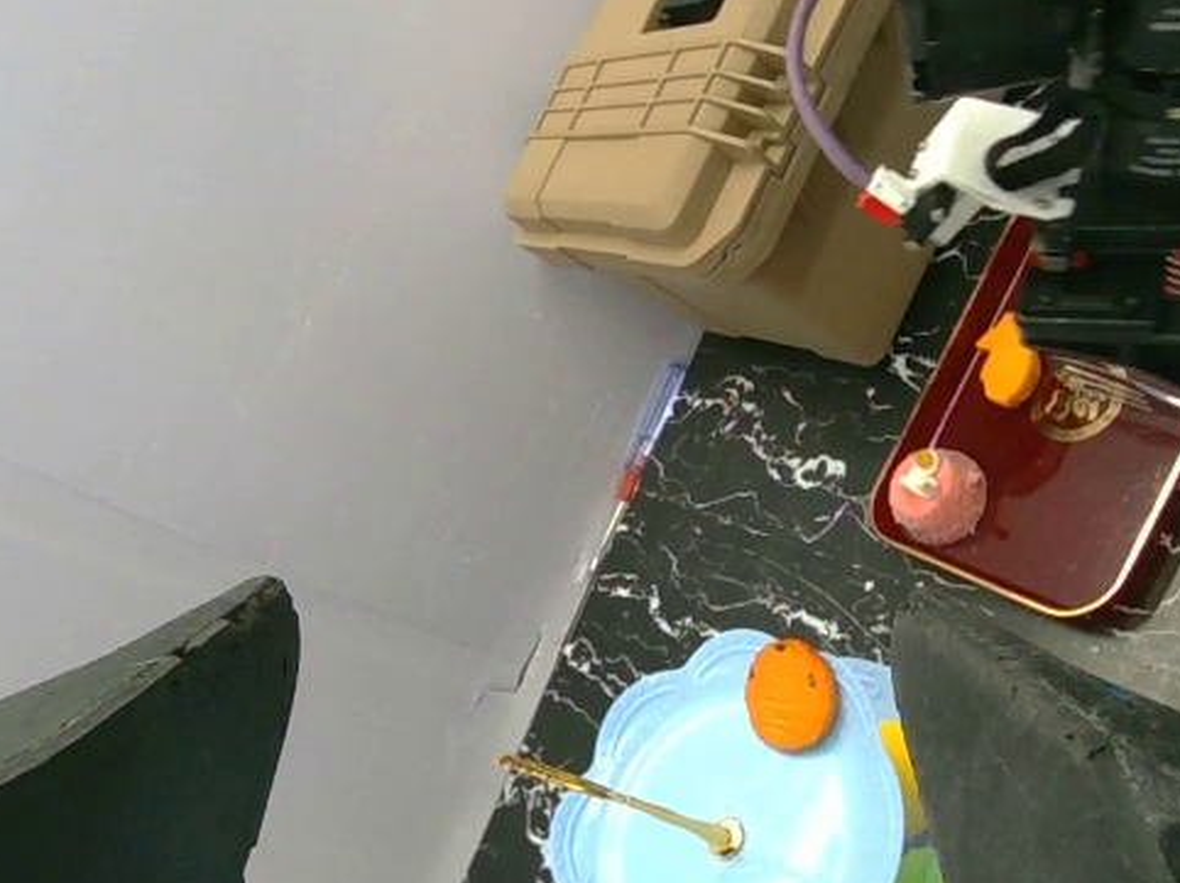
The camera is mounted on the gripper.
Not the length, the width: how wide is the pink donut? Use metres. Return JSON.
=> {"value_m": 0.052}
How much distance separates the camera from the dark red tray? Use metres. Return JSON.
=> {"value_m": 0.570}
